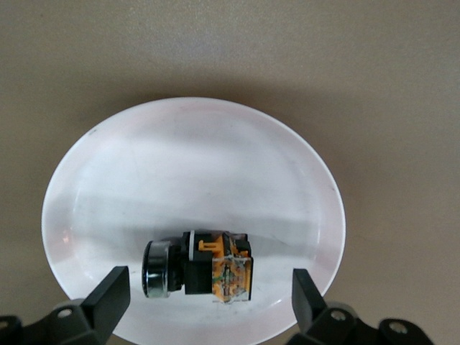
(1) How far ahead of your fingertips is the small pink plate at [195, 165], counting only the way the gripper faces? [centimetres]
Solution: 1.6 cm
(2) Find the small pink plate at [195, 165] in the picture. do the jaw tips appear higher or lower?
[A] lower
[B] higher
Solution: A
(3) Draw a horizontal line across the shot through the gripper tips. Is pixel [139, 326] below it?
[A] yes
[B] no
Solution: A
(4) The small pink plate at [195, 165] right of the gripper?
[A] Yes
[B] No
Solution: B
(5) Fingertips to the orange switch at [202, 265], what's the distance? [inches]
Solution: 0.3 in
